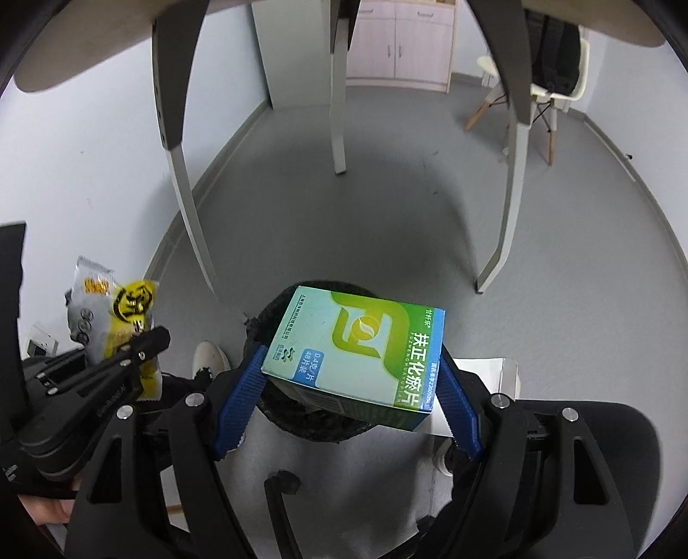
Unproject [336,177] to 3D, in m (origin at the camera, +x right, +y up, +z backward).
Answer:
(-0.058, 0.395, -0.974)

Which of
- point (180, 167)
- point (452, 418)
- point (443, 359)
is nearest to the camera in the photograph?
point (452, 418)

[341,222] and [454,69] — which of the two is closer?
[341,222]

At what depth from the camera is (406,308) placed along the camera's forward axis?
11.7 cm

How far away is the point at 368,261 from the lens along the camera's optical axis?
767 mm

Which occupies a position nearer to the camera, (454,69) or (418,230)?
(418,230)

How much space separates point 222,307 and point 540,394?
932mm

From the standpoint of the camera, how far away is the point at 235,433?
0.072m

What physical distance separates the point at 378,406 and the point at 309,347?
3.8cm

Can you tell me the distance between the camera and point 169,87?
0.218 meters

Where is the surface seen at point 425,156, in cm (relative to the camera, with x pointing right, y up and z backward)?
(32.4, 53.6, -103.1)

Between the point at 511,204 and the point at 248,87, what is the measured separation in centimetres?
151.8

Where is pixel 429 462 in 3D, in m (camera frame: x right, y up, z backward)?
(0.179, -0.416, -0.483)

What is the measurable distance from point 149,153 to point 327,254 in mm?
732

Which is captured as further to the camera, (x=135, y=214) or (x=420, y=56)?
(x=420, y=56)

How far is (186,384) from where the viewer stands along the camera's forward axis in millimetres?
417

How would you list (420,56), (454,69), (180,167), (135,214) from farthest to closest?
1. (454,69)
2. (420,56)
3. (135,214)
4. (180,167)

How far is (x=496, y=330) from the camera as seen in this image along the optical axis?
63.2 centimetres

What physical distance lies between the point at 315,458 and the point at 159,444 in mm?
574

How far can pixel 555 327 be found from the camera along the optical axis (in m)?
0.614

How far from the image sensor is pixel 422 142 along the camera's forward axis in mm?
1088

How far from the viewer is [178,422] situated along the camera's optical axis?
0.188 ft

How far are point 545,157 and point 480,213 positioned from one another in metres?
0.799
